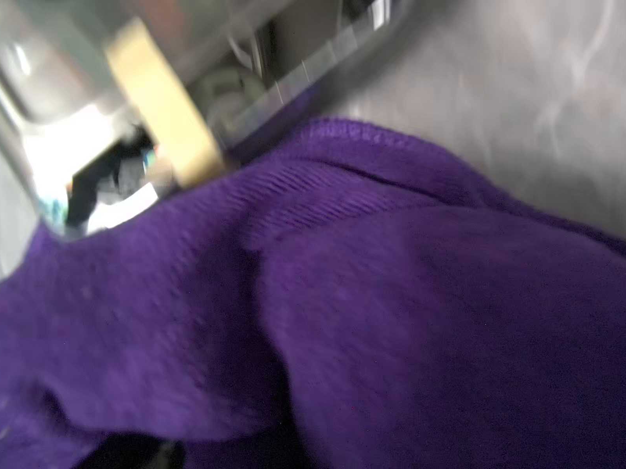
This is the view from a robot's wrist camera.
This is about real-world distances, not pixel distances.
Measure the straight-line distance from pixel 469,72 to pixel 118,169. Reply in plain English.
12.5 centimeters

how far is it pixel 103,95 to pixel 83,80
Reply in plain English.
Roughly 0.8 centimeters.

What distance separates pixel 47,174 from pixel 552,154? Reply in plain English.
I'd say 17.0 centimeters.

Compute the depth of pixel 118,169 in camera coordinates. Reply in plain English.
It's roughly 8.2 centimeters from the lens.

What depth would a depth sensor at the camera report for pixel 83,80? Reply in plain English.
Maybe 8.1 centimeters.

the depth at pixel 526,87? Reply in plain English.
I'd say 9.5 centimeters.

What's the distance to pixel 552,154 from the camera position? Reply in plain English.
Estimated at 9.4 centimeters.

